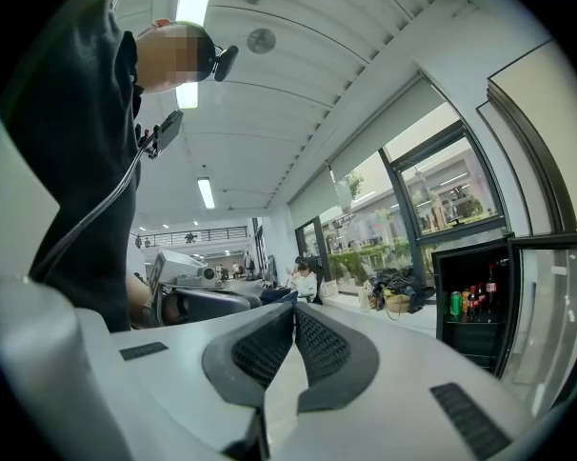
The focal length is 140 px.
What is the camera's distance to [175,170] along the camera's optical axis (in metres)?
2.02

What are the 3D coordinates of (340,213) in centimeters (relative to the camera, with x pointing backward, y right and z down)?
(-219.9, 82.3, -26.6)

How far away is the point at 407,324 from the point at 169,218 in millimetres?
5116

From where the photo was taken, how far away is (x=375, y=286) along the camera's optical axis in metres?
1.47

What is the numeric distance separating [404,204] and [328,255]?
1.60 m

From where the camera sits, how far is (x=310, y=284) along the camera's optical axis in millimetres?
2131

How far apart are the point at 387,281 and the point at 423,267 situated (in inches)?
16.46

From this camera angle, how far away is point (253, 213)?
13.737ft

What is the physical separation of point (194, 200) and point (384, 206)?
3727 millimetres

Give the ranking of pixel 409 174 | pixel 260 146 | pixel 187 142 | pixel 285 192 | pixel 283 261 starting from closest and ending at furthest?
pixel 409 174 → pixel 187 142 → pixel 260 146 → pixel 285 192 → pixel 283 261

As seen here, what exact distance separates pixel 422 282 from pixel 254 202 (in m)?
3.90

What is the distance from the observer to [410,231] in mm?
1186

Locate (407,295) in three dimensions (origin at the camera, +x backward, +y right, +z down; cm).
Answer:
(-105.2, 111.5, 62.3)

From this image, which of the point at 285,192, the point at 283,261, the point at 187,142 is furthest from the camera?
the point at 283,261

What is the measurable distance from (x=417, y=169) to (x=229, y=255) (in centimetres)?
500.4

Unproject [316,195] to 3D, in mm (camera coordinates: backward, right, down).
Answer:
(-2611, 521, -649)

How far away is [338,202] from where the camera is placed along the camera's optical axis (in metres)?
2.13

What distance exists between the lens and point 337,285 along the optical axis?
2.38 meters

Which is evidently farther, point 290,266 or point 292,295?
point 290,266

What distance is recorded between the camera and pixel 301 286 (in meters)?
2.15

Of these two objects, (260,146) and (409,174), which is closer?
(409,174)

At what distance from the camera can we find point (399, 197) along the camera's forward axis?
4.157 feet
